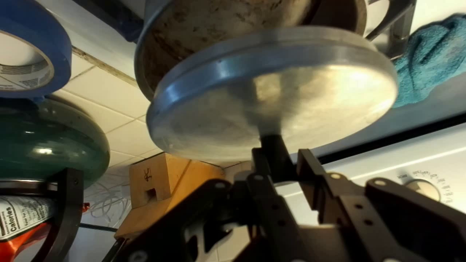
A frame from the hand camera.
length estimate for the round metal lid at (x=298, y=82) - 13.0 cm
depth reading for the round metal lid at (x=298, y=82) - 11.8 cm
